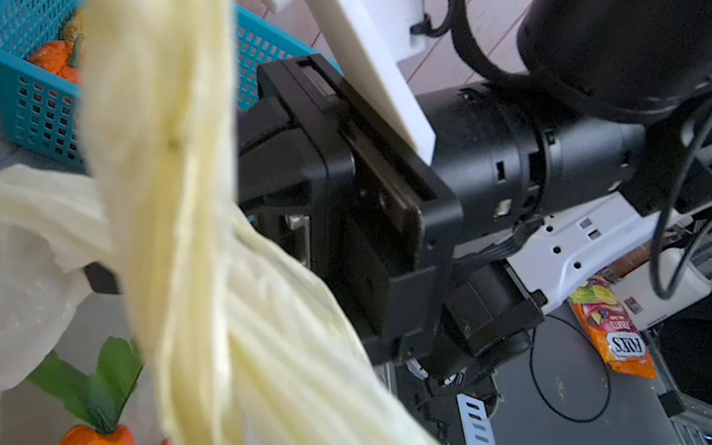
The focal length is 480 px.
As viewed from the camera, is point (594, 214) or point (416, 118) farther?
point (594, 214)

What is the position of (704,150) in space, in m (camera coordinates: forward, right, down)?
(0.205, 0.135, -0.027)

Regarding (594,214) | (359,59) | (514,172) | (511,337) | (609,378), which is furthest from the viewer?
(609,378)

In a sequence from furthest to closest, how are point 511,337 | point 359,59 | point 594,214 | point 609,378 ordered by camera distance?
point 609,378
point 511,337
point 594,214
point 359,59

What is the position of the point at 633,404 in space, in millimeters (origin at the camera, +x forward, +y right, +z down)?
(726, 377, 232)

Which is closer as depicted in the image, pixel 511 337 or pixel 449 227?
pixel 449 227

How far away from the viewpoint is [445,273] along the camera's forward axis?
145 mm

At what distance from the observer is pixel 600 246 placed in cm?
41.2

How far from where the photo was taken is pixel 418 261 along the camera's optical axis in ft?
0.449

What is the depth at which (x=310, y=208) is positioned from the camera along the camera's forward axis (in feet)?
0.477

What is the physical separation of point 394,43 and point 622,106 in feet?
0.243

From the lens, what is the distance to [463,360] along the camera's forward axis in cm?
48.1

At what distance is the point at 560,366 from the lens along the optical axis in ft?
2.211

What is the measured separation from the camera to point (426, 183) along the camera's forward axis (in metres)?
0.136

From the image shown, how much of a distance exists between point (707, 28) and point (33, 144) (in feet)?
1.456

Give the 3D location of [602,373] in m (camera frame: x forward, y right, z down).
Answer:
(0.726, 0.338, 0.195)

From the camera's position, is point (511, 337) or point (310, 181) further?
point (511, 337)

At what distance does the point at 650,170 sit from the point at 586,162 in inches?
1.48

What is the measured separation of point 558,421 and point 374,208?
0.555 metres

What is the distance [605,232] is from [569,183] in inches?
9.89

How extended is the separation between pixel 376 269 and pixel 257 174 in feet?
0.143

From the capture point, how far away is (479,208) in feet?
0.563

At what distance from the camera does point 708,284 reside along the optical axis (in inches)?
31.30
